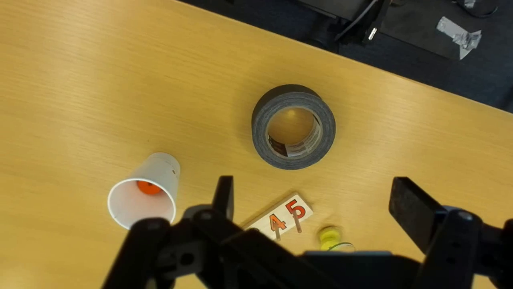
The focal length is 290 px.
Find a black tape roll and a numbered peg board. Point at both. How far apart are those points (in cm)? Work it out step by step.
Black tape roll: at (291, 157), depth: about 44.2 cm
Numbered peg board: at (293, 204), depth: about 51.8 cm
Offset across the image: about 8.6 cm
Depth offset = 51.8 - 44.2 = 7.6 cm
Distance = sqrt(offset across the image^2 + depth offset^2) = sqrt(8.6^2 + 7.6^2) = 11.5 cm
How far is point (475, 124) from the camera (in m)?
0.481
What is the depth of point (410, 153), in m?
0.499
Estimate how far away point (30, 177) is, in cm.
48.7
